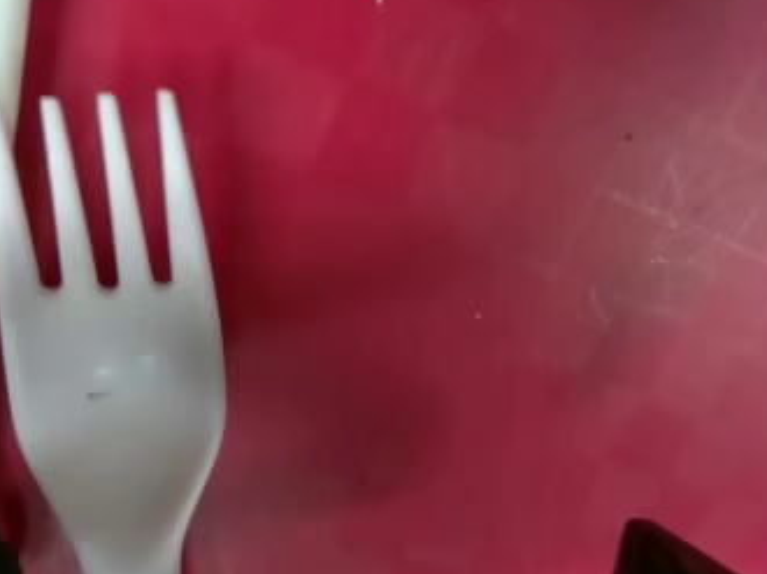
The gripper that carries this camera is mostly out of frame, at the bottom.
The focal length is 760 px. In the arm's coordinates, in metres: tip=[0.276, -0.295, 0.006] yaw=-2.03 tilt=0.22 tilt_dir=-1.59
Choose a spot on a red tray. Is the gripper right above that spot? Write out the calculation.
Red tray: pixel (540, 80)
Where the gripper would land: (293, 497)
Error right in the image: about 0.030 m
Error up in the image: about 0.057 m
Image right, in the arm's axes = (cos(yaw), sin(yaw)) = (cos(-2.03), sin(-2.03)) = (-0.443, -0.896)
Image up, in the arm's axes = (-sin(yaw), cos(yaw)) = (0.896, -0.443)
Move = error right * image right + error up * image up = 0.030 * (-0.443, -0.896) + 0.057 * (0.896, -0.443) = (0.038, -0.052) m
Target = tip + move = (0.276, -0.295) + (0.038, -0.052) = (0.314, -0.347) m
Length of the move = sqrt(0.038^2 + (-0.052)^2) = 0.064 m
Lined up (within 0.02 m)? 0.064 >= 0.02, so no
